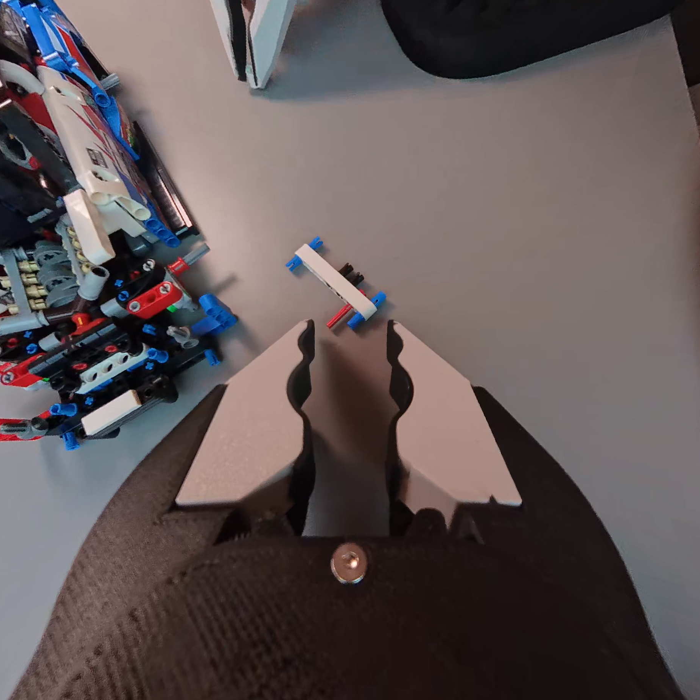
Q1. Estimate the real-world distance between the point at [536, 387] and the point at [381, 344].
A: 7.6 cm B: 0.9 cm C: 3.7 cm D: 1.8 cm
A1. A

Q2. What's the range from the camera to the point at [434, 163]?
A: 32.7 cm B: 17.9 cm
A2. B

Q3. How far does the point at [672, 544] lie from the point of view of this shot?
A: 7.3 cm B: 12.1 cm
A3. B

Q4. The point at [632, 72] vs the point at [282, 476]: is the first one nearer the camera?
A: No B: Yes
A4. A

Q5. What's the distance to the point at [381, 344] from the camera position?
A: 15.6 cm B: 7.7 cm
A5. A

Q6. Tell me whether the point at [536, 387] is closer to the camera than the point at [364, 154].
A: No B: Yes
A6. B

